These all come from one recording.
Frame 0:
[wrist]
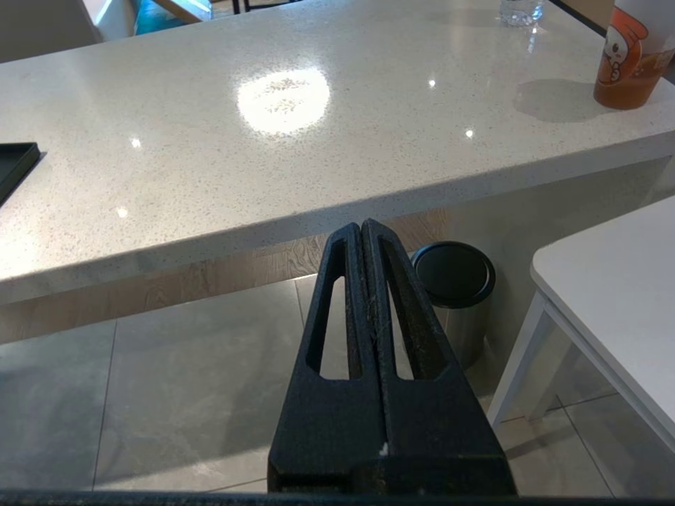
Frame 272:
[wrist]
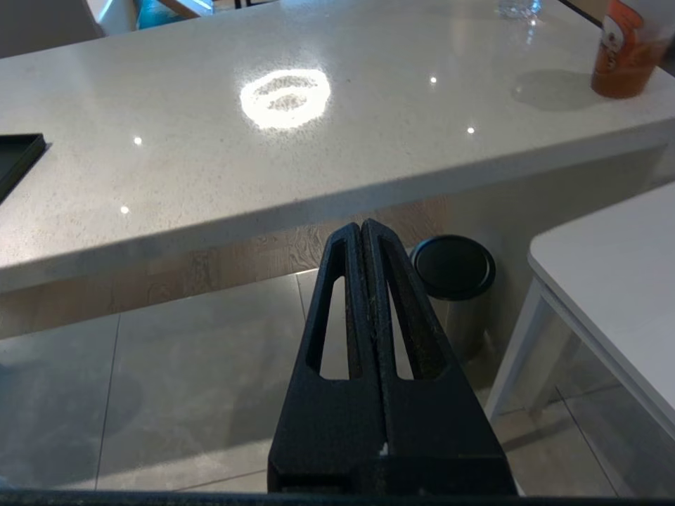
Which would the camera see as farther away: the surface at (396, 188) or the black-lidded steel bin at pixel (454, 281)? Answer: The black-lidded steel bin at pixel (454, 281).
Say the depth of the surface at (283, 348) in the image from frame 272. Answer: 123.5 cm.
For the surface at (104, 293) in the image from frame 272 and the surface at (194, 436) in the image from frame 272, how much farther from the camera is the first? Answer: 32.1 cm.
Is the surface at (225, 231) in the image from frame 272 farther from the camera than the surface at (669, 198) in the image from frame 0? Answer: No.
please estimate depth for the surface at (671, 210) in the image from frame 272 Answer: 52.1 cm.
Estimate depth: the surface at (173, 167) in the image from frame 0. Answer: 51.7 cm.
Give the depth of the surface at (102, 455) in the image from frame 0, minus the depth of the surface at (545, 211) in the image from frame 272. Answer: 28.7 cm.
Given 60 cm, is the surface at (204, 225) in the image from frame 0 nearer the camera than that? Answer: Yes.
